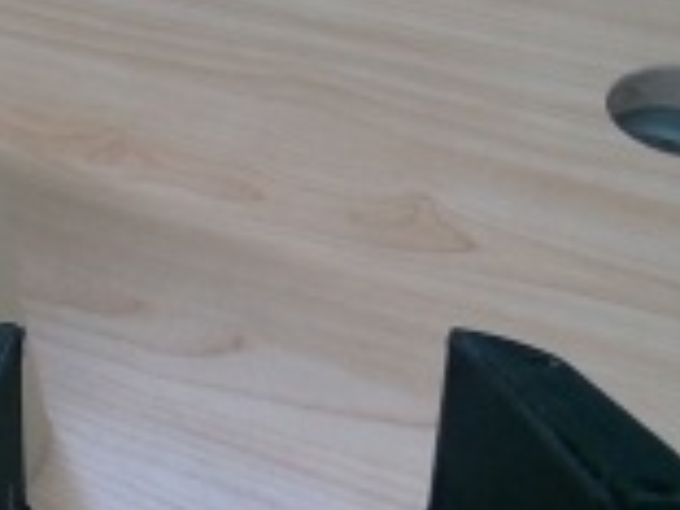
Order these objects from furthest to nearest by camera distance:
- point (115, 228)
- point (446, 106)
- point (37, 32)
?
point (37, 32)
point (446, 106)
point (115, 228)

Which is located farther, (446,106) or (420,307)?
(446,106)

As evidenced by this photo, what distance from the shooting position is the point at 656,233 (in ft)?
0.993

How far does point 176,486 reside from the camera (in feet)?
0.759

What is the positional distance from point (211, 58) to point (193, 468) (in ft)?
0.598

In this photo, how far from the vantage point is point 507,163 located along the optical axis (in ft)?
1.062

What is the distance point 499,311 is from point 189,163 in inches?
4.45

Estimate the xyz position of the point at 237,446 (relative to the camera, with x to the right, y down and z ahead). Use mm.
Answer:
(-26, 49, 241)

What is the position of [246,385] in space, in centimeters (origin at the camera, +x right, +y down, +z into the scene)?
(-2.6, 3.5, 25.5)

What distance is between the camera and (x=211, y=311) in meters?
0.274

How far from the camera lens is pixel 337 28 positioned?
1.243ft

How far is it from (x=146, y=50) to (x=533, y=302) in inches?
7.10

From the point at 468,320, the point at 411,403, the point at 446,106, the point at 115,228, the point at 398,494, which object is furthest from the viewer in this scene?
the point at 446,106

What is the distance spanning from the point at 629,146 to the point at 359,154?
0.280 feet

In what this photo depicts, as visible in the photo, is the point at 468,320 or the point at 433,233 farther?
the point at 433,233

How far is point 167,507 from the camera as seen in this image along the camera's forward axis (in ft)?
0.745

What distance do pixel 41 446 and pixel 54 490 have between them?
0.47 inches

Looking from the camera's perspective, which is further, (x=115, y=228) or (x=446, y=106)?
(x=446, y=106)

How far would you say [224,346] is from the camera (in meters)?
0.264

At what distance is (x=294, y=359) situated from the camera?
0.262m

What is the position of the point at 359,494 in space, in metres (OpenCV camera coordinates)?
(0.004, 0.059, 0.233)

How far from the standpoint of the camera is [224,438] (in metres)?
0.243

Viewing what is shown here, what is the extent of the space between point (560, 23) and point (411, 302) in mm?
155
